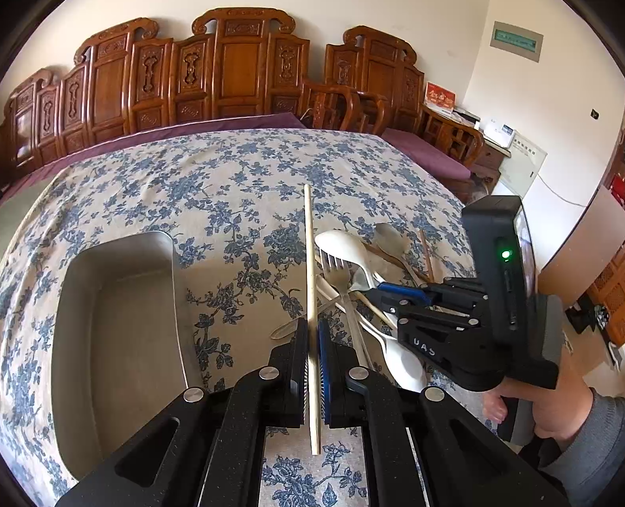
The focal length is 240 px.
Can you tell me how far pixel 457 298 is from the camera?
0.611ft

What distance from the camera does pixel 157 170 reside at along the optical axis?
377mm

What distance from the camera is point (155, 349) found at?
0.17 metres

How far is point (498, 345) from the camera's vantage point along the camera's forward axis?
4.24 inches

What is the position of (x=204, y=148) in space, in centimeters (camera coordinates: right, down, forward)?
(-23.1, -22.9, 45.6)

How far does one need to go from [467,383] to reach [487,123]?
203.8cm

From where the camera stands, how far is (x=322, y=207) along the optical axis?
35.2 centimetres

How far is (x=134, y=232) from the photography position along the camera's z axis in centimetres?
26.0

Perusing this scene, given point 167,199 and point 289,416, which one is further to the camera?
point 167,199

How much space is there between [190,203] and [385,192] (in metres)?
0.33

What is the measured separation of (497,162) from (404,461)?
1.89 meters

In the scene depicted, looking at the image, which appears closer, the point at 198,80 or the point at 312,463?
the point at 312,463

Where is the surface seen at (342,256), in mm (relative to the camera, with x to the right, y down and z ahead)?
(30, 3, 244)

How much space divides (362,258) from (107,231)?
340mm

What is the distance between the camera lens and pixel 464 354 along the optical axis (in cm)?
11.7

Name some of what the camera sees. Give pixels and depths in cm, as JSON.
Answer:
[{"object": "metal tray", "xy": [116, 332], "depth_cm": 16.6}, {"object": "pale chopstick", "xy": [309, 253], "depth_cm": 16.5}]

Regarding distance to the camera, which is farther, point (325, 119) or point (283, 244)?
point (325, 119)

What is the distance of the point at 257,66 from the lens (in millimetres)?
934
